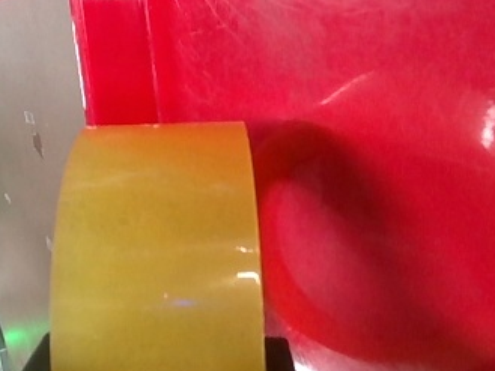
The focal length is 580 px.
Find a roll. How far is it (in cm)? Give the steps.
Position in the image: (155, 272)
Edge pixels: (51, 313), (260, 305)
Span in pixels = √((260 − 51)² + (313 − 305)²) = 209 px
Real span ≈ 4.6 cm
Depth = focal length × real span / span in pixels = 580 × 4.6 / 209 = 12.8 cm
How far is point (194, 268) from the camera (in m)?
0.128
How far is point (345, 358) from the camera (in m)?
0.197
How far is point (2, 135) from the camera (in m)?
0.694
